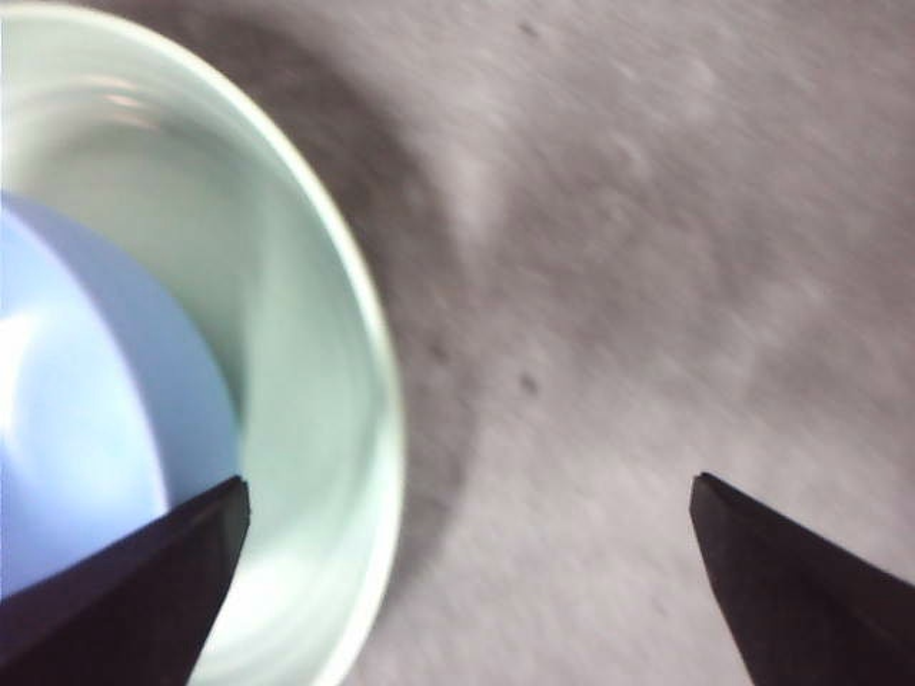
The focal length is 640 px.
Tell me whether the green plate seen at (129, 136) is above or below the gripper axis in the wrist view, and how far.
0.060m up.
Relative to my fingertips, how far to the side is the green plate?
0.094m left.
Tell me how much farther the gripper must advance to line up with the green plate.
About 0.082m.
